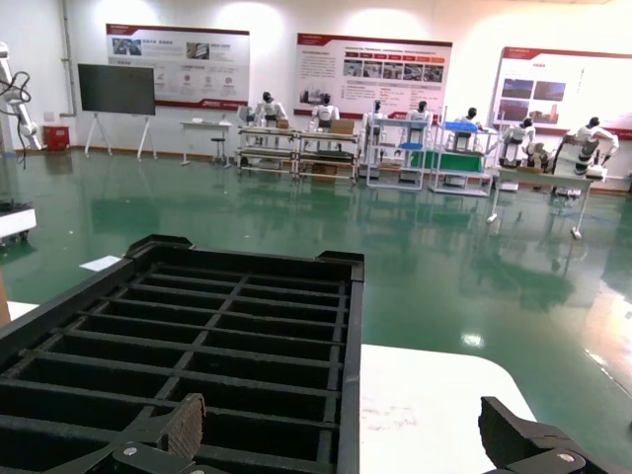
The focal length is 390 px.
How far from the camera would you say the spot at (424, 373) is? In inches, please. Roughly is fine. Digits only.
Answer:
23
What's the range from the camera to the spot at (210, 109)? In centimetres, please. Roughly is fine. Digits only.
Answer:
654
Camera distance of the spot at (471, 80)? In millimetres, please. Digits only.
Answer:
6012
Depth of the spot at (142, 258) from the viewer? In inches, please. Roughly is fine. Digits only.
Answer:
22
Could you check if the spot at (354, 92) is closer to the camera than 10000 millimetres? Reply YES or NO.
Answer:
YES
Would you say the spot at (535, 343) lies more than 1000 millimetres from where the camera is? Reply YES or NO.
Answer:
YES
